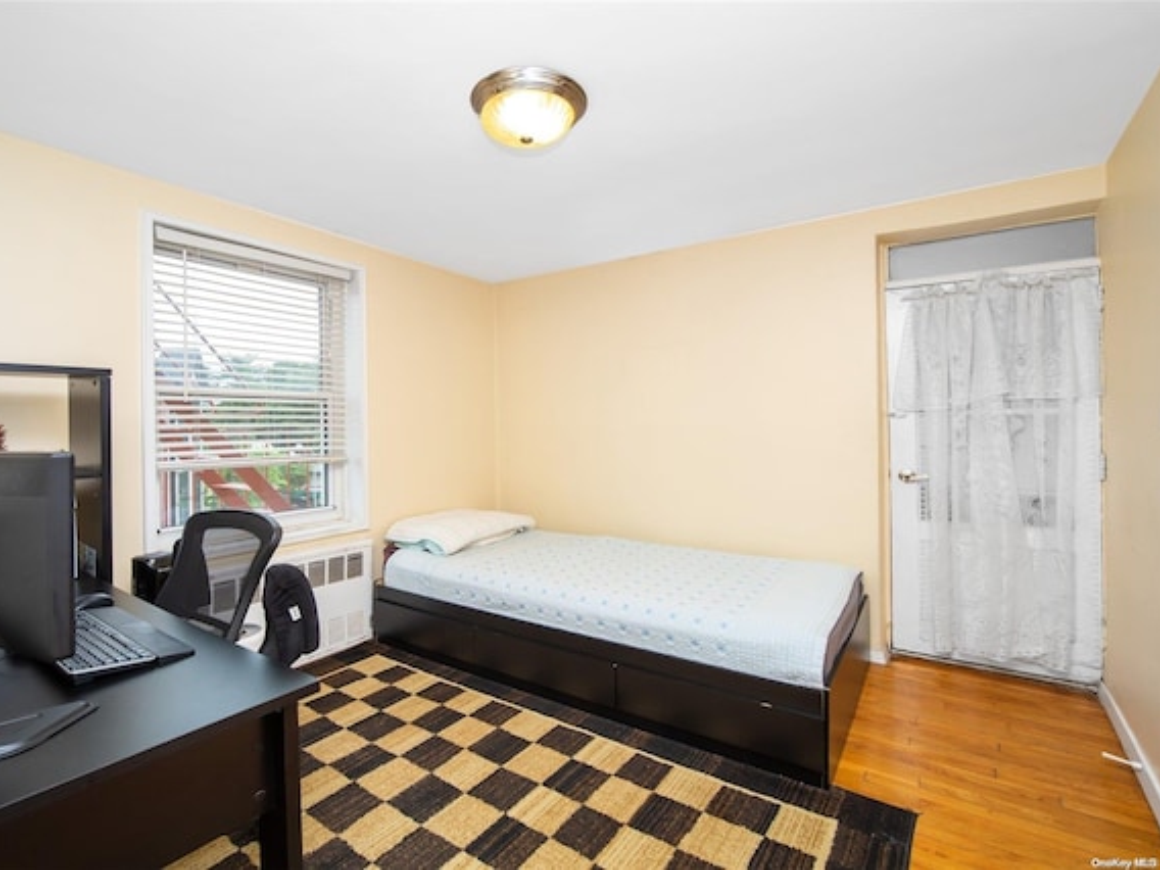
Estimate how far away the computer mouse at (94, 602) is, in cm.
171.3
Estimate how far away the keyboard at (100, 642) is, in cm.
126.7
